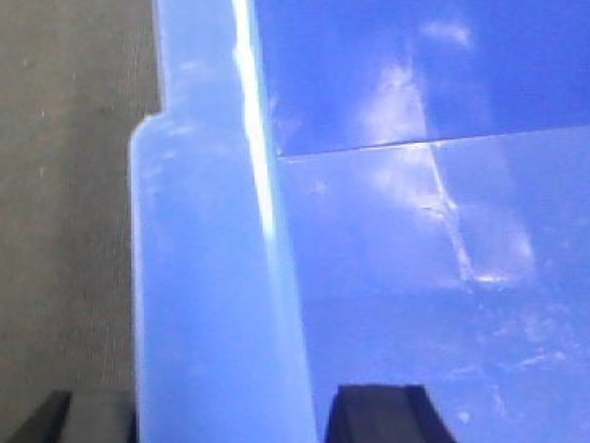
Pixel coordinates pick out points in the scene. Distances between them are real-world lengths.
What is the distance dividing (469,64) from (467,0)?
2.9cm

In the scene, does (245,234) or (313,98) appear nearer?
(245,234)

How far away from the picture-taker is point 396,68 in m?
0.281

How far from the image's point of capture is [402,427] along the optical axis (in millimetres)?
92

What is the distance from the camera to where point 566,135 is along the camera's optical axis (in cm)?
32.4

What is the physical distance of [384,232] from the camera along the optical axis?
30.8cm

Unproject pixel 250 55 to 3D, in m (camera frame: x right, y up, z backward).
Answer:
(-0.007, 0.025, -0.119)

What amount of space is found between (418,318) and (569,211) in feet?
0.242

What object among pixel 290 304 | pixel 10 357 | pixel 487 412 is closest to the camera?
pixel 290 304

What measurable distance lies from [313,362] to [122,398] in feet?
0.645

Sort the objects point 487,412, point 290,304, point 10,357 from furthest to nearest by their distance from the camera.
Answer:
point 10,357 > point 487,412 > point 290,304

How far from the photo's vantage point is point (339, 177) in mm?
323

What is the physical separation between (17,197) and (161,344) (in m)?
0.441

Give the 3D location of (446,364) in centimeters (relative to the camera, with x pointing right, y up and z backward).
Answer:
(5.1, -4.9, -28.1)

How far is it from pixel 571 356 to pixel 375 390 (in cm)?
20.7

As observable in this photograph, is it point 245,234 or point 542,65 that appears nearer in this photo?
point 245,234

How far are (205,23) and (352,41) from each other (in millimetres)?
153

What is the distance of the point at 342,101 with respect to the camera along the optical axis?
296mm

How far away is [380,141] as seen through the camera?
1.058 ft

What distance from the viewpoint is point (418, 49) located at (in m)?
0.272

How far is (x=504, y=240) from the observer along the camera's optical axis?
30.6 cm

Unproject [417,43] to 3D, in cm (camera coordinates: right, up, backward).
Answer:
(4.0, 5.9, -27.0)

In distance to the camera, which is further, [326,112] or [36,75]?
[36,75]
